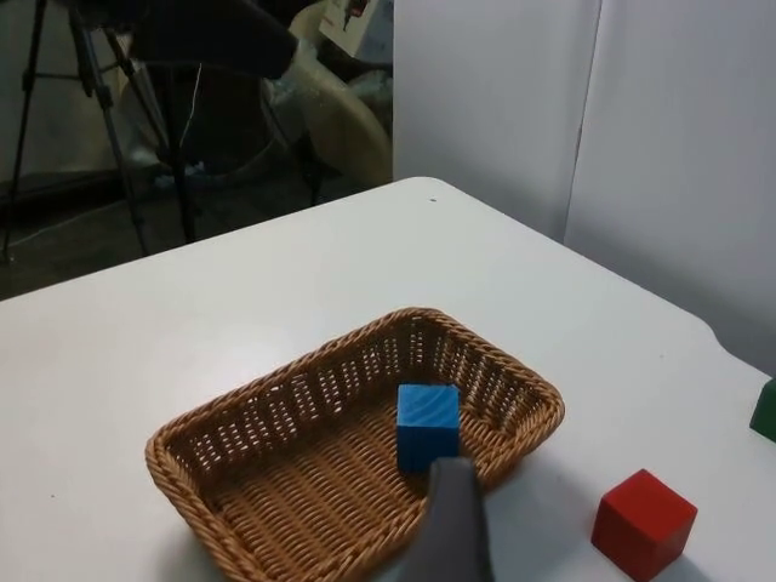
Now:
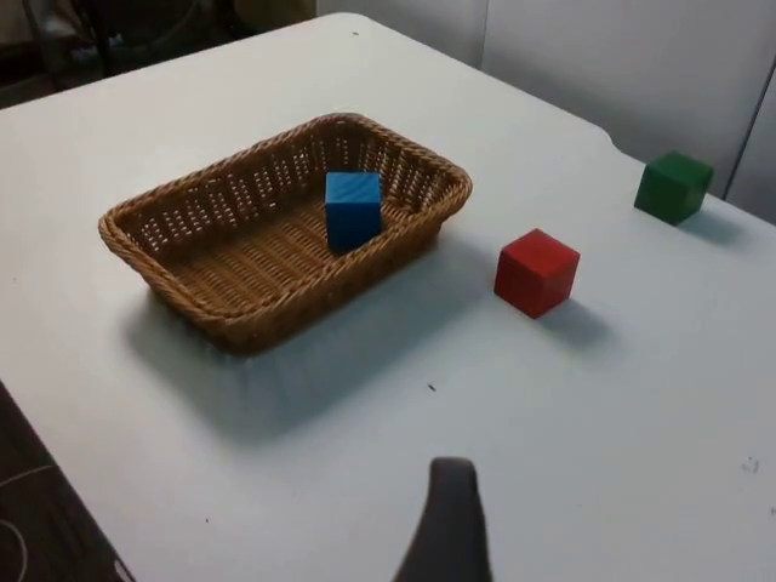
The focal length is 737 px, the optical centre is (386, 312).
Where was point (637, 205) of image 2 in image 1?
[753, 426]
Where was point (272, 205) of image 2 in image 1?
[337, 411]
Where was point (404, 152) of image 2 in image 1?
[485, 358]
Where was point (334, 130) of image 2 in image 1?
[408, 326]
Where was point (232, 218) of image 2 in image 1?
[292, 428]
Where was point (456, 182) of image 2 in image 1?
[546, 402]
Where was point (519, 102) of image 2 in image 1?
[609, 285]
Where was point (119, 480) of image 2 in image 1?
out of view
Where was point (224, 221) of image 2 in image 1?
[284, 432]
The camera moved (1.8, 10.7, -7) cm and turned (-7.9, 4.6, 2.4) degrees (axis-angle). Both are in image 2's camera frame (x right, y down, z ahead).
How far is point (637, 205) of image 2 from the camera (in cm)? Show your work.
Same point in image 1: (753, 426)
Lens distortion: small
Corrected for the turn = (753, 426) rotated by (7.9, -4.6, -2.4) degrees = (681, 308)
Disparity in y = 308 − 205 = 103 px
Pixels from centre = 308 − 312 = -4 px
Depth = (focal length × move down − pixels from centre × move ahead) ÷ disparity = (737 × 10.7 − (-4) × (-7)) ÷ 103 = (7885.9 − 28) ÷ 103 = 7857.9 ÷ 103 = 76.3 cm
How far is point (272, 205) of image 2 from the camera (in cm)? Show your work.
Same point in image 1: (337, 411)
Lens distortion: small
Corrected for the turn = (337, 411) rotated by (7.9, -4.6, -2.4) degrees = (280, 312)
Disparity in y = 312 − 205 = 107 px
Pixels from centre = 312 − 312 = 0 px
Depth = (focal length × move down − pixels from centre × move ahead) ÷ disparity = (737 × 10.7 − 0 × (-7)) ÷ 107 = (7885.9 − 0) ÷ 107 = 7885.9 ÷ 107 = 73.7 cm
